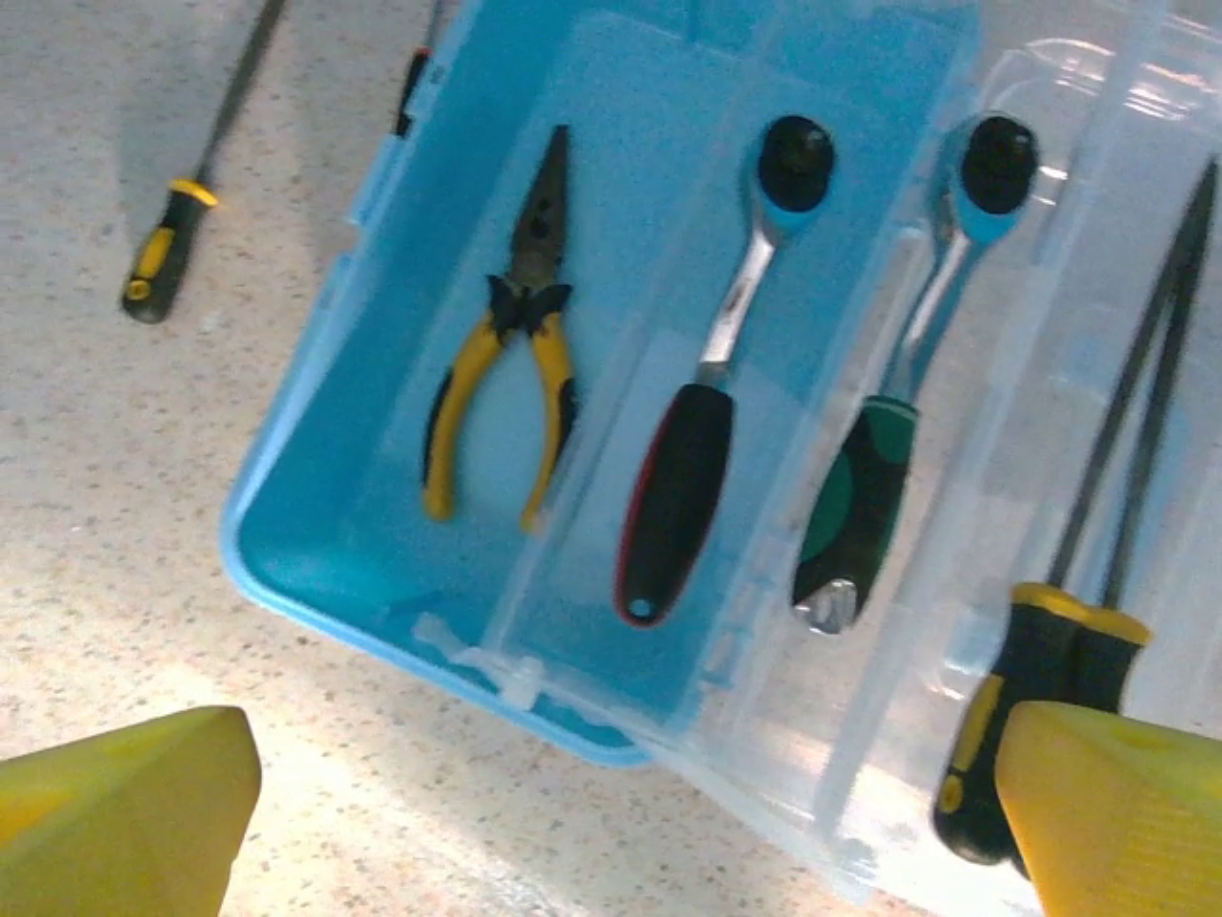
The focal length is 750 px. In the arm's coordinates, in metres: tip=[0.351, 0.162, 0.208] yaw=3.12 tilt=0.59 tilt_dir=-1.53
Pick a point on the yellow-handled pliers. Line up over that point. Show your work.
Yellow-handled pliers: at (527, 297)
Going straight down, the gripper lands at: (644, 624)
Error right in the image ≈ -0.043 m
Error up in the image ≈ 0.125 m
Image right, in the arm's axes = (cos(yaw), sin(yaw)) = (cos(3.12), sin(3.12)) = (-1.000, 0.022)
Image up, in the arm's axes = (-sin(yaw), cos(yaw)) = (-0.022, -1.000)
Move = error right × image right + error up × image up = -0.043 × (-1.000, 0.022) + 0.125 × (-0.022, -1.000) = (0.040, -0.126) m
Goal = tip + move = (0.351, 0.162) + (0.040, -0.126) = (0.391, 0.036) m
Length of the move = √(0.040² + (-0.126)²) = 0.132 m
Already lined up (within 0.02 m)? 0.132 ≥ 0.02, so no
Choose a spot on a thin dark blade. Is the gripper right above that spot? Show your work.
Thin dark blade: at (260, 37)
Going straight down, the gripper lands at: (644, 624)
Error right in the image ≈ -0.163 m
Error up in the image ≈ 0.251 m
Image right, in the arm's axes = (cos(yaw), sin(yaw)) = (cos(3.12), sin(3.12)) = (-1.000, 0.022)
Image up, in the arm's axes = (-sin(yaw), cos(yaw)) = (-0.022, -1.000)
Move = error right × image right + error up × image up = -0.163 × (-1.000, 0.022) + 0.251 × (-0.022, -1.000) = (0.157, -0.255) m
Goal = tip + move = (0.351, 0.162) + (0.157, -0.255) = (0.508, -0.093) m
Length of the move = √(0.157² + (-0.255)²) = 0.299 m
Lined up (within 0.02 m)? 0.299 ≥ 0.02, so no
